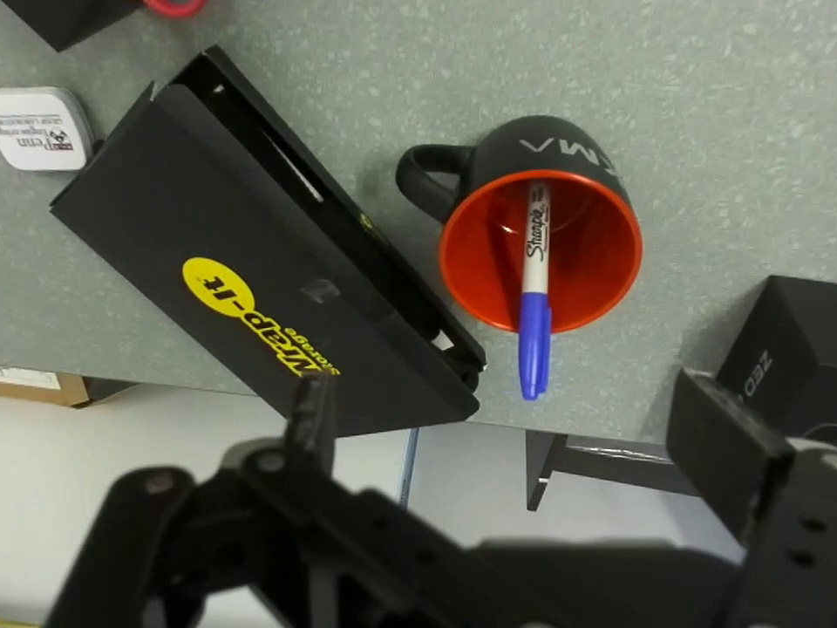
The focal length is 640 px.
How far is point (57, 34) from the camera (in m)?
0.28
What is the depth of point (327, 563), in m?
0.09
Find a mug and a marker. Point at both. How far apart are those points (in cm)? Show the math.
Mug: pixel (537, 149), depth ≈ 28.2 cm
Marker: pixel (534, 330), depth ≈ 30.5 cm
Gap in the image plane ≈ 8.0 cm
Depth gap = 30.5 - 28.2 = 2.3 cm
Straight-line distance = √(gap in the image plane² + depth gap²) = √(8.0² + 2.3²) = 8.3 cm
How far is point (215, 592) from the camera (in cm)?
11.6
